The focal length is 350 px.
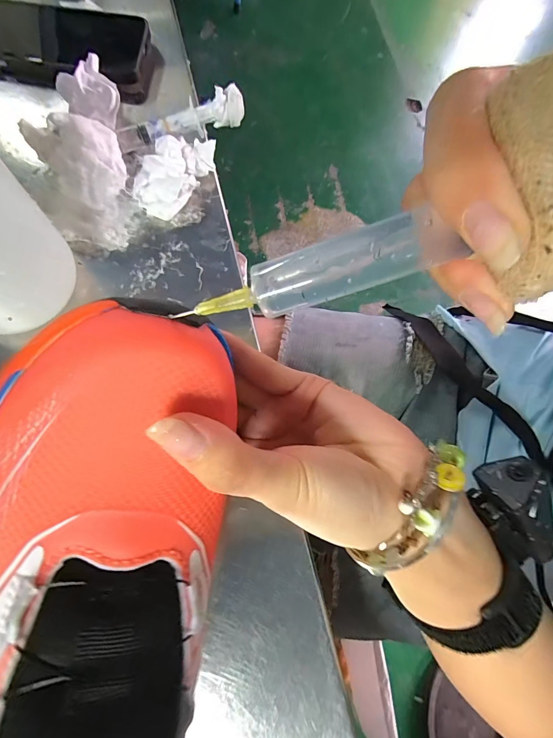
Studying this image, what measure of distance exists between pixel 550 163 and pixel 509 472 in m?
0.183

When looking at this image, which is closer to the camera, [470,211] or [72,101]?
[470,211]

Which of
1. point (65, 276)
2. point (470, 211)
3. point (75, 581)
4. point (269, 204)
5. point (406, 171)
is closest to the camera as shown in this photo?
point (470, 211)

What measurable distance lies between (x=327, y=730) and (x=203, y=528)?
19.8 centimetres

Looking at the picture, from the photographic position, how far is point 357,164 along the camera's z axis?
1.290 meters

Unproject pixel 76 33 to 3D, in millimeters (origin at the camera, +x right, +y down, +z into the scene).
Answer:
(-198, -332, 345)

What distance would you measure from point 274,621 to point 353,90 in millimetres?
1637

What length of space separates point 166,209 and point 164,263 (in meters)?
0.047

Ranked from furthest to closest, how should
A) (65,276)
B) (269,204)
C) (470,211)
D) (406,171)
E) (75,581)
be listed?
(406,171) → (269,204) → (65,276) → (75,581) → (470,211)

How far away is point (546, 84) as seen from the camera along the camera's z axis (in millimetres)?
66

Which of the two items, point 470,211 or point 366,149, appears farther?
point 366,149

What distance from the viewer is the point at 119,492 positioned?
0.363 feet

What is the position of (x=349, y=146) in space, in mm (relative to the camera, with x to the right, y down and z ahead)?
(272, -826, 1292)

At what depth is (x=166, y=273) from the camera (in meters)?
0.282

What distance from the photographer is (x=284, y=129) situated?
4.108 feet

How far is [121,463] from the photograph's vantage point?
0.363 ft

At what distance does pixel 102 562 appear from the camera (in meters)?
0.106

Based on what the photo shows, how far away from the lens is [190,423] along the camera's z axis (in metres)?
0.107

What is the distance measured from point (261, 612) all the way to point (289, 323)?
0.247m

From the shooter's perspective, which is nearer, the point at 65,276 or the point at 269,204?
the point at 65,276

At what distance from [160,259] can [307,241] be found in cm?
95.2

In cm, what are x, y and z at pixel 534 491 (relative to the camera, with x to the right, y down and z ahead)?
(13.8, 6.5, 18.6)

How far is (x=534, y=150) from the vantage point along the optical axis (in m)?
0.067
